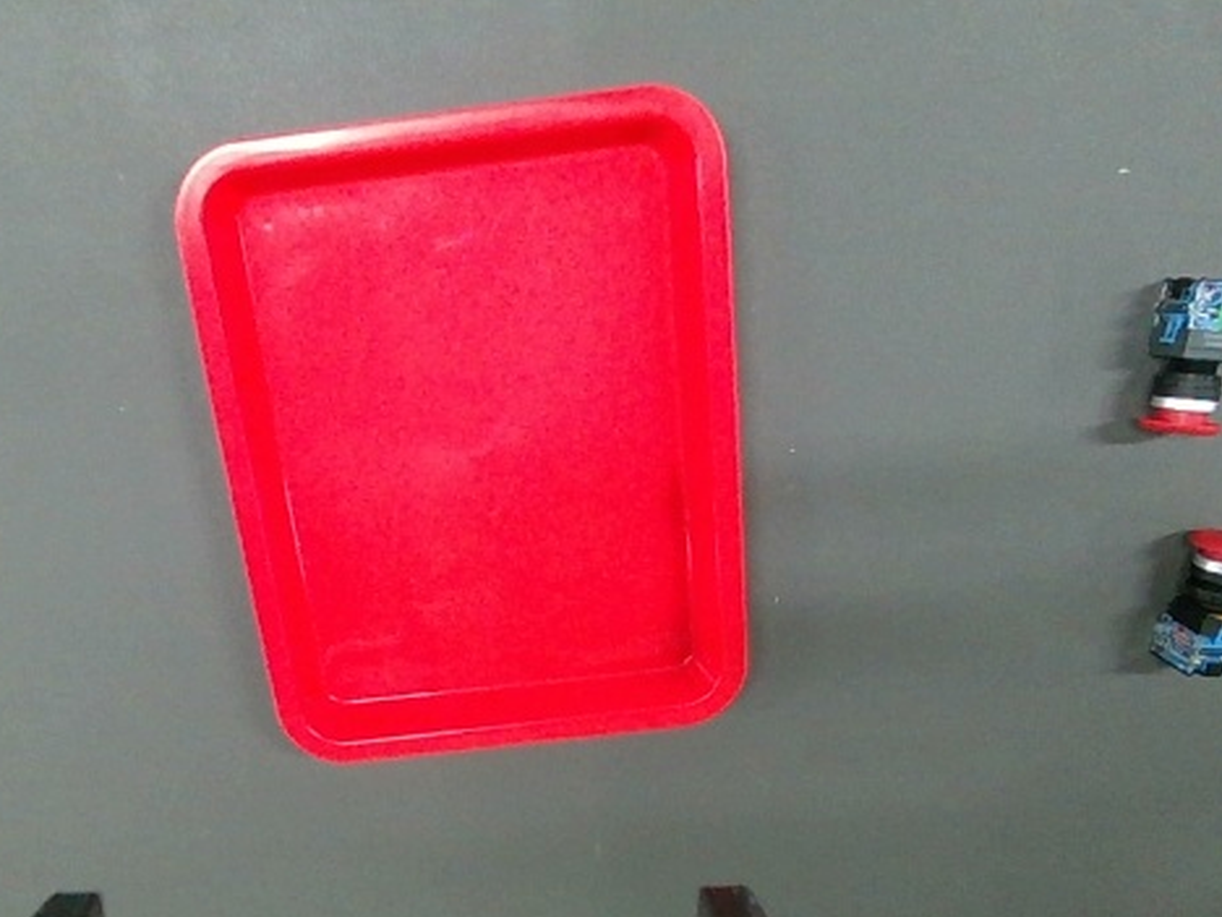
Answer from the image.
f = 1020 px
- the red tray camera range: 0.54 metres
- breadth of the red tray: 0.27 metres
